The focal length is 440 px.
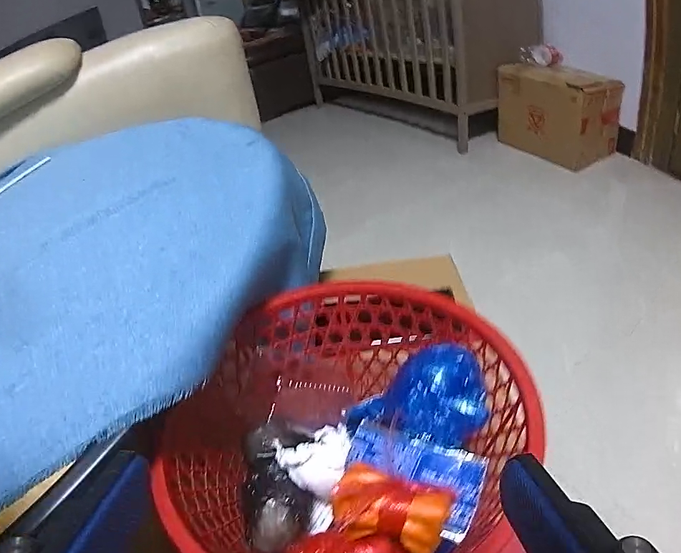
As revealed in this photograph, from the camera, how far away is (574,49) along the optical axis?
1751 mm

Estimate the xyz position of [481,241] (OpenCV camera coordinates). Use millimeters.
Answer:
(446, -117, 1349)

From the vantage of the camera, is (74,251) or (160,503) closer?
(160,503)

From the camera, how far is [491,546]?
175 millimetres

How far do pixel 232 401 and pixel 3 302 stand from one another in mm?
241

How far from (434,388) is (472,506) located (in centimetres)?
7.8

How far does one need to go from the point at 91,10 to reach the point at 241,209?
186.23 inches

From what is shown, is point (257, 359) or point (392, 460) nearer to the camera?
point (392, 460)

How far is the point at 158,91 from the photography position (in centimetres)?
83.9

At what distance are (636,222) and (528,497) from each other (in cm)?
166.7

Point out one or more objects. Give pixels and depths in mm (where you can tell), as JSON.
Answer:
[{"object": "blue crumpled wrapper", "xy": [440, 392], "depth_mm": 261}, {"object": "red mesh basket", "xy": [501, 367]}]

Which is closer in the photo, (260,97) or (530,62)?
(530,62)

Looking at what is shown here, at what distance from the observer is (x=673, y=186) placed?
5.066 feet

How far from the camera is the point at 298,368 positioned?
0.36 m

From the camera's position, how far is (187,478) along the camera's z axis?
25.1 centimetres

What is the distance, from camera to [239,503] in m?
0.28

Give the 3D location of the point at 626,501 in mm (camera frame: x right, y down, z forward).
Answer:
(564, 412, 636)

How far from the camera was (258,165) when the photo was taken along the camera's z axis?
442 millimetres
